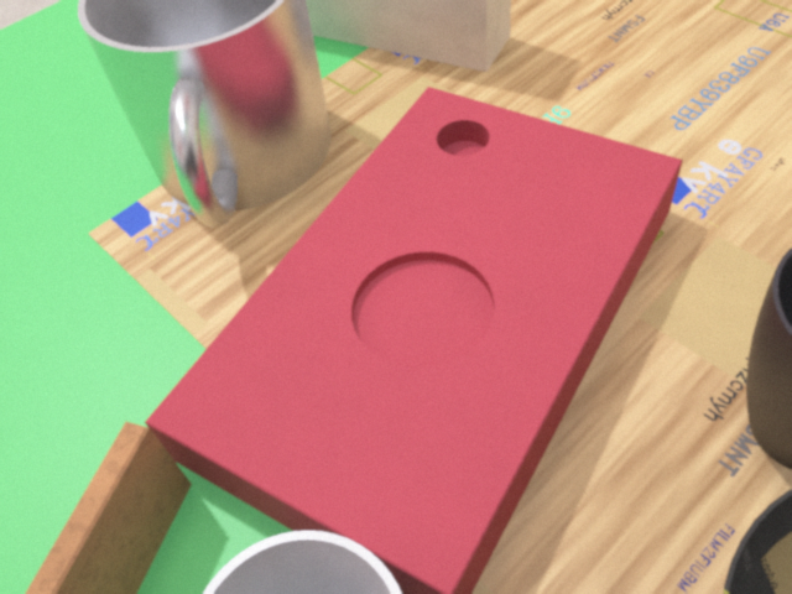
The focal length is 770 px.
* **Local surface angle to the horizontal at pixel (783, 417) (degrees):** 82
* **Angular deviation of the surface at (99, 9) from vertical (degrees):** 0
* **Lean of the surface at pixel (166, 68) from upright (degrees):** 0
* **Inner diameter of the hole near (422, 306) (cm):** 4.5
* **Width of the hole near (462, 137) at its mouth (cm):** 2.0
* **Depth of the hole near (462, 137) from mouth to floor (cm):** 1.1
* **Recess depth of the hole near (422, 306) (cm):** 0.4
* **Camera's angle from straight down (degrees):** 38
